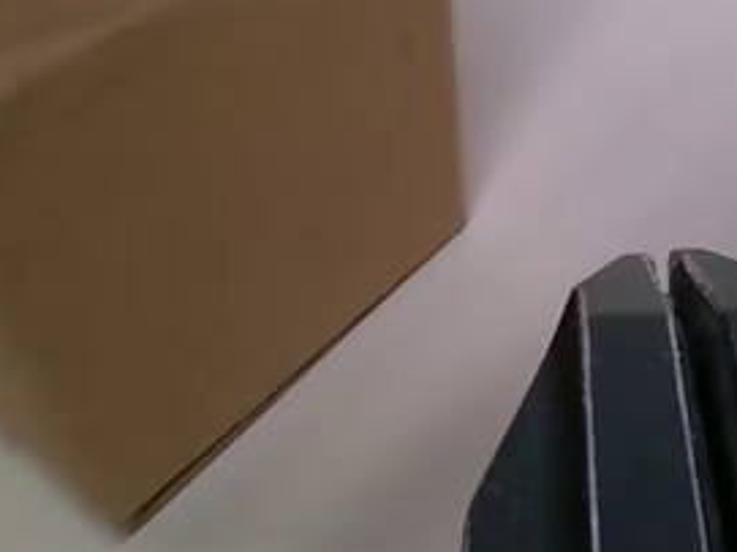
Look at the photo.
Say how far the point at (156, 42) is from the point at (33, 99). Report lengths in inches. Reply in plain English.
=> From the point at (156, 42) to the point at (33, 99) it is 0.5 in.
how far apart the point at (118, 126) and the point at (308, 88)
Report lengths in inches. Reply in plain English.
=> The distance from the point at (118, 126) to the point at (308, 88) is 1.0 in.
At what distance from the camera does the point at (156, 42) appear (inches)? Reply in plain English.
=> Measured from the camera, the point at (156, 42) is 4.2 in away.
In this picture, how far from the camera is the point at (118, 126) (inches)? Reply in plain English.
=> The point at (118, 126) appears at a camera distance of 4.2 in.
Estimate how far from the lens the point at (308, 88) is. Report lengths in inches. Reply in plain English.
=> The point at (308, 88) sits 4.9 in from the camera.
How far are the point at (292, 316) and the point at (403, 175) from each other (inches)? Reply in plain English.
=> The straight-line distance between the point at (292, 316) and the point at (403, 175) is 1.0 in.
